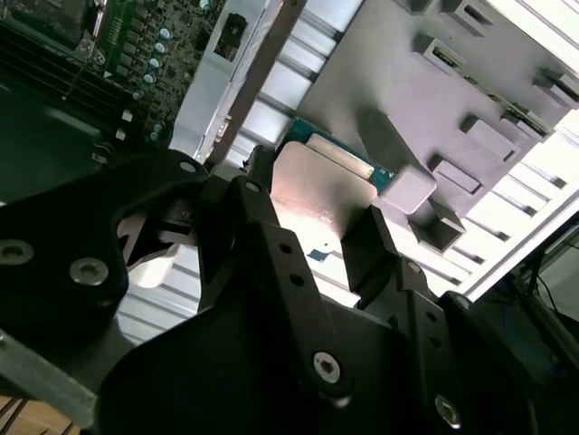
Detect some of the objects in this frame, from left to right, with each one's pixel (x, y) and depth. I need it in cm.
green motherboard: [151, 52], 30.4 cm
brown metal bar: [262, 62], 30.9 cm

